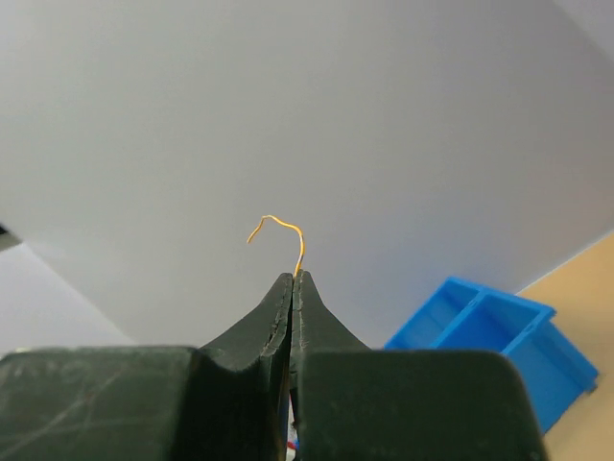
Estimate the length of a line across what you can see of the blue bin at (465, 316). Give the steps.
Real span ≈ 30.5 cm
Opposite edges: (424, 305), (588, 391)
Span in the image = √((588 − 424)² + (391 − 305)²) = 185 px
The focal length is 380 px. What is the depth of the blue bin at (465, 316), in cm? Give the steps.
Depth = focal length × real span / span in the image = 380 × 30.5 / 185 = 62.6 cm
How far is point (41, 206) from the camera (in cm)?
97.4
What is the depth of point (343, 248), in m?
0.790
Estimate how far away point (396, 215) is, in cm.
73.2
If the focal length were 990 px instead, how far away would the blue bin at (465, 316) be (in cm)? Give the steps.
Depth = focal length × real span / span in the image = 990 × 30.5 / 185 = 163.2 cm
